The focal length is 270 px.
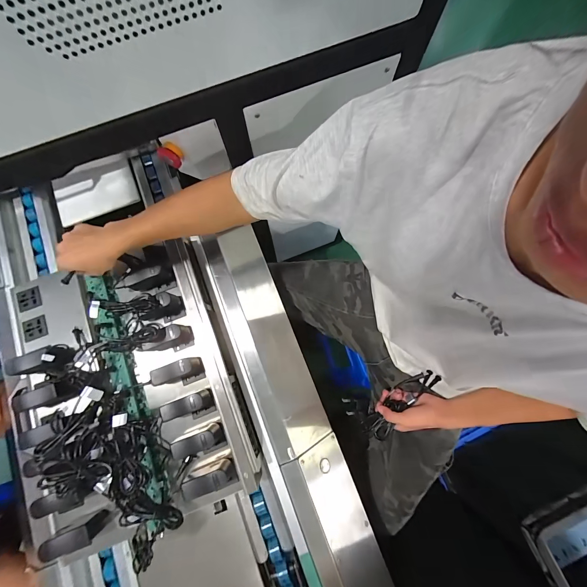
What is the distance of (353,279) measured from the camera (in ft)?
2.019

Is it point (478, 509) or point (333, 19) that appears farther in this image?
point (478, 509)

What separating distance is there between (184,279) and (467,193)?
17.79 inches

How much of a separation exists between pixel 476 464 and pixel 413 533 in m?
0.277

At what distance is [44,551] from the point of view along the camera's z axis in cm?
39.3

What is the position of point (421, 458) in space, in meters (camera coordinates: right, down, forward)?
(0.272, 0.352, 0.581)

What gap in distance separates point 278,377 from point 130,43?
2.479 feet

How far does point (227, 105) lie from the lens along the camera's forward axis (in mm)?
363

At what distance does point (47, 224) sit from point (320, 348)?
0.906 meters

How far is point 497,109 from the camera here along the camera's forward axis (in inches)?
7.50

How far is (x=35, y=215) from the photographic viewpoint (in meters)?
0.582

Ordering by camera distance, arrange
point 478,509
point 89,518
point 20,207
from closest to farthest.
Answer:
point 89,518
point 20,207
point 478,509

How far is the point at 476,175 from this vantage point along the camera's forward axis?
0.221 m

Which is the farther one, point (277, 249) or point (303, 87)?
point (277, 249)

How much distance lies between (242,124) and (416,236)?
11.80 inches

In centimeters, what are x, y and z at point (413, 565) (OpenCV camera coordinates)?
(27.5, 62.6, 62.8)

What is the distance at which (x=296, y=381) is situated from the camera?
0.829 m

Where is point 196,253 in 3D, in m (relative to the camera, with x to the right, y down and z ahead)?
(-0.190, -0.079, 0.536)

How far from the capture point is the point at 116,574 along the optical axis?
46.9 centimetres

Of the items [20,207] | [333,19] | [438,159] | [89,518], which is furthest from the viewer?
[20,207]

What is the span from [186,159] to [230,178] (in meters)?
0.153

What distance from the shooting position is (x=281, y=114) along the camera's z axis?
1.346 ft

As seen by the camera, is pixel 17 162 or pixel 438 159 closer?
pixel 438 159
